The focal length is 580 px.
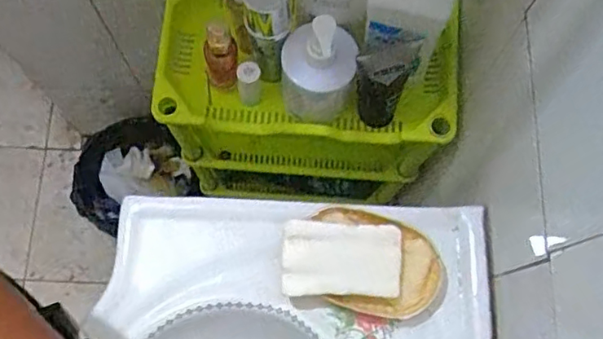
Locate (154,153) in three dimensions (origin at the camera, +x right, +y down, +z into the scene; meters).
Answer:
(-0.307, -0.033, 1.215)

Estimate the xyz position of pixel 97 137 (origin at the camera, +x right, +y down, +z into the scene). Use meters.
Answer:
(-0.422, -0.067, 1.201)

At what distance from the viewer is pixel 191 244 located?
547mm

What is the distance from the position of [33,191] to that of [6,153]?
4.21 inches

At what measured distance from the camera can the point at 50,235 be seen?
1.333m

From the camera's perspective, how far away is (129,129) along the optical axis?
1.204 meters

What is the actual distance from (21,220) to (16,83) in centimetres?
31.4

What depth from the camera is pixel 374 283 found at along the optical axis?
497mm

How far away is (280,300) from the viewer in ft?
1.740

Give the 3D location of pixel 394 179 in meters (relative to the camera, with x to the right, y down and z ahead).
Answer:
(0.133, 0.015, 0.828)

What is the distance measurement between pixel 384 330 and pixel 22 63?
1.143 m

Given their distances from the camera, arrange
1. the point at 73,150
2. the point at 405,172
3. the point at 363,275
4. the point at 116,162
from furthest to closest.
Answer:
the point at 73,150
the point at 116,162
the point at 405,172
the point at 363,275

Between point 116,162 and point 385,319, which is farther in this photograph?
point 116,162

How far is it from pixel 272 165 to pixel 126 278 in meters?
0.342

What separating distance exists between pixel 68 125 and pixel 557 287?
1.134 metres

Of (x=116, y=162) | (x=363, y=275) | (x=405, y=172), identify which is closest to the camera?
(x=363, y=275)

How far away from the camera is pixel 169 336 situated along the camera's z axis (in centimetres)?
55.1

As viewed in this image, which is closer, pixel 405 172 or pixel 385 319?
pixel 385 319

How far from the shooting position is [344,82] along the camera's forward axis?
60.1cm

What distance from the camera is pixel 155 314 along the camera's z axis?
20.77 inches

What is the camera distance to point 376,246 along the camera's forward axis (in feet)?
1.621

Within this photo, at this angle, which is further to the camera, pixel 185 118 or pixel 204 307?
pixel 185 118
